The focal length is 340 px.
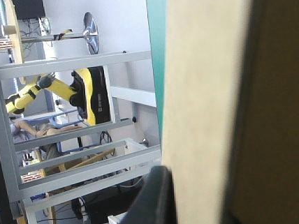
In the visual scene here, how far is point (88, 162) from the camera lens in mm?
2885

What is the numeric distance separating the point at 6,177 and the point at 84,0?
2.346 meters

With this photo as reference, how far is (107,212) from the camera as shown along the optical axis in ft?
7.156

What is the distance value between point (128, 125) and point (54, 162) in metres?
0.702

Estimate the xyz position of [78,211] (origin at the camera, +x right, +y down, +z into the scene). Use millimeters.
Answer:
(-454, 634, 2286)

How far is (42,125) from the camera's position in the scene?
3881 mm

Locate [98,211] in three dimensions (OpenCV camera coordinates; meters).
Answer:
(-0.309, 0.607, 2.162)

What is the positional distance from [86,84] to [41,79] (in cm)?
40.9

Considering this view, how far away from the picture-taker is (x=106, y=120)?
10.988 feet

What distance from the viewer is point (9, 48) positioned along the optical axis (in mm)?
3261

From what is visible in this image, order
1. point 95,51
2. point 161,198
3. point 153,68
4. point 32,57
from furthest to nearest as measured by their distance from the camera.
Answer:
1. point 32,57
2. point 95,51
3. point 153,68
4. point 161,198

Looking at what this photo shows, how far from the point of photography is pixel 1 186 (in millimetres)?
1606

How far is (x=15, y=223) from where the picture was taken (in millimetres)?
1718

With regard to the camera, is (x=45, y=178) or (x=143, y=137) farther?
(x=143, y=137)

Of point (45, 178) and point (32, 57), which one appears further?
point (32, 57)

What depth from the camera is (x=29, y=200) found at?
6.002 feet

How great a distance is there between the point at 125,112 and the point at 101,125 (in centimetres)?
31.4
